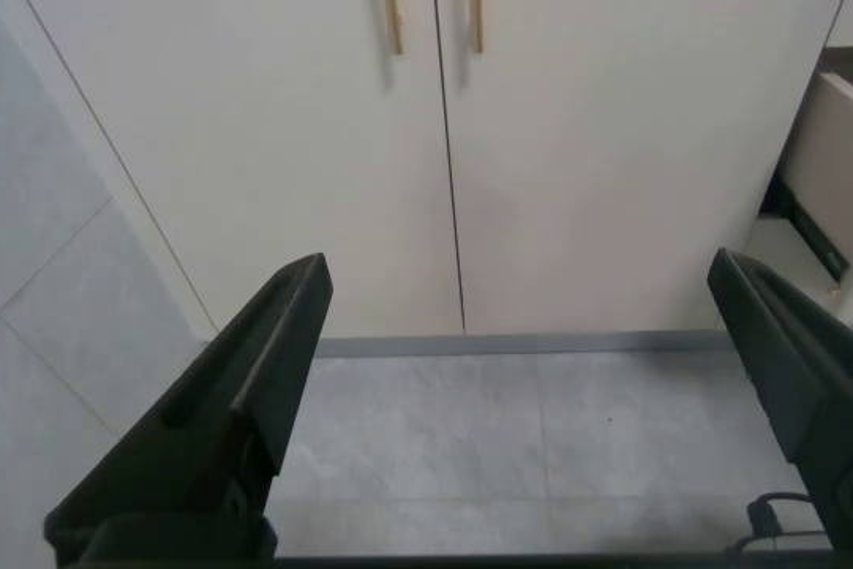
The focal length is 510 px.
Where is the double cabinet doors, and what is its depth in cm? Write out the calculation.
Pixel: (455, 158)
Edge pixels: (127, 168), (771, 168)
Apparent size = 771 - 127 = 644 px
Real size ≈ 81.4 cm
Distance = focal length * real size / apparent size = 510 * 81.4 / 644 = 64.5 cm
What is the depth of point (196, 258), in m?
0.725
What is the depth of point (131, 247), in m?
0.676
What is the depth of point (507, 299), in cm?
82.1
